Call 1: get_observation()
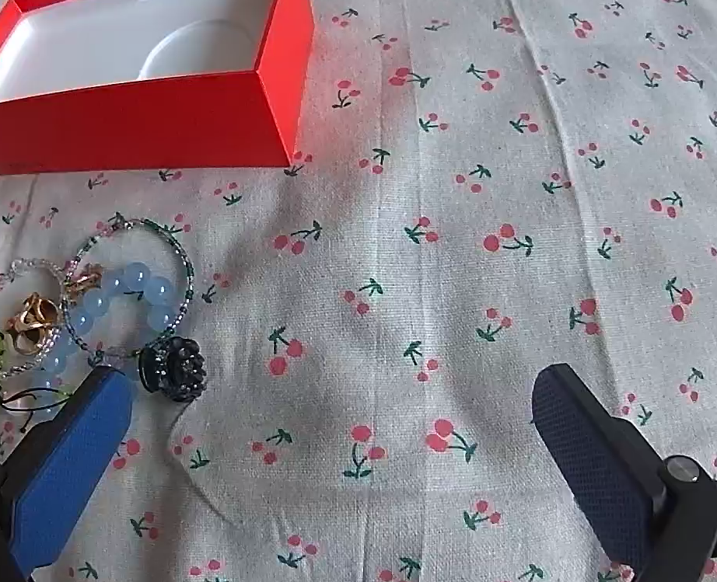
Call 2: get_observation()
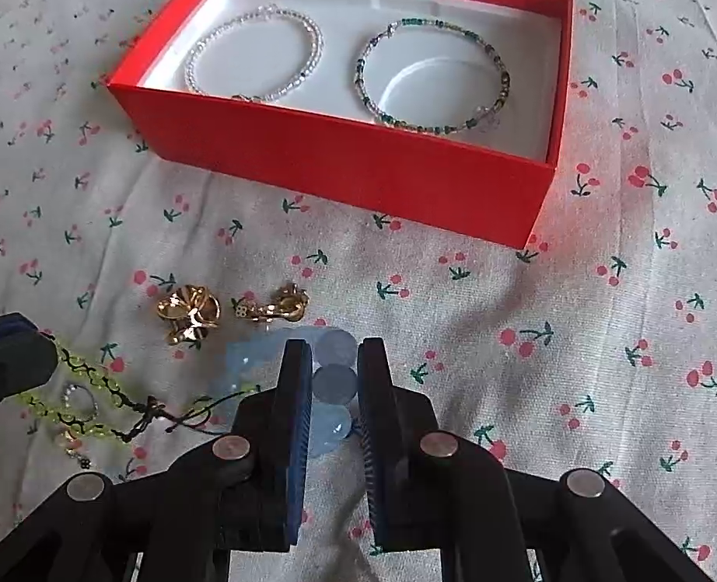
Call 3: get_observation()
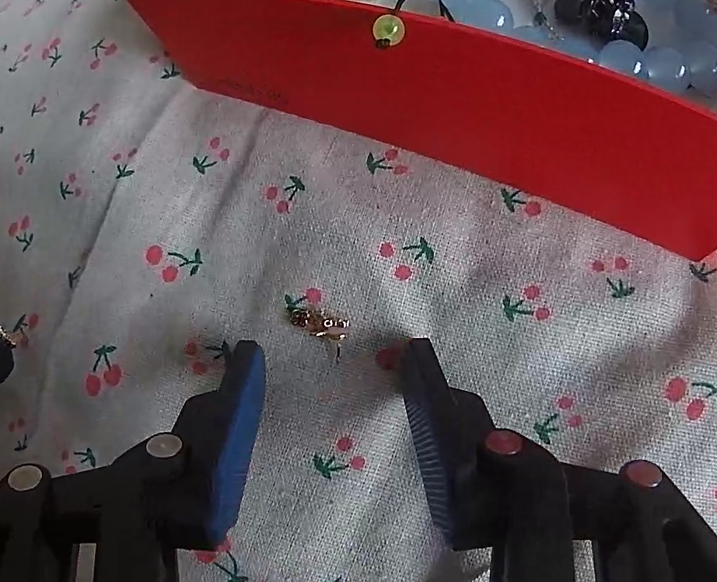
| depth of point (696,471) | 9.4 centimeters. |
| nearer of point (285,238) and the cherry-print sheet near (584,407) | The cherry-print sheet near (584,407). |
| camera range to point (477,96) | 9.3 centimeters. |
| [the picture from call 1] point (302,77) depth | 20.1 centimeters. |
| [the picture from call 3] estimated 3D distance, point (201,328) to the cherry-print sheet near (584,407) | 10.7 centimeters. |
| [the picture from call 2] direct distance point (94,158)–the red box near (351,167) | 14.7 centimeters. |
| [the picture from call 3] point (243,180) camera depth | 14.3 centimeters. |
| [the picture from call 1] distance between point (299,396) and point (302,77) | 14.0 centimeters. |
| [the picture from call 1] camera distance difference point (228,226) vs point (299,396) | 2.6 centimeters. |
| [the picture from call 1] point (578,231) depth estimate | 17.2 centimeters. |
